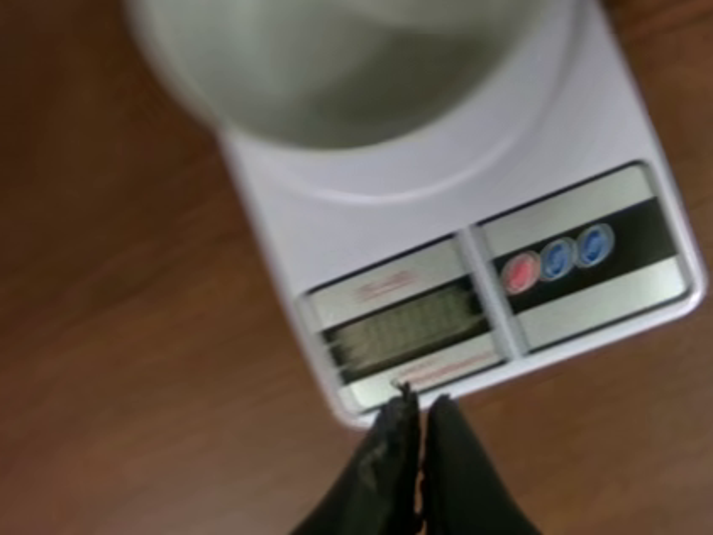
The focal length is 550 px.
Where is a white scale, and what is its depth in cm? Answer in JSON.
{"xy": [478, 244], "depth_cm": 20.9}
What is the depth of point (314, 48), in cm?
19.3
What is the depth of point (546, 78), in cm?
19.1
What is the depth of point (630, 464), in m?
0.223
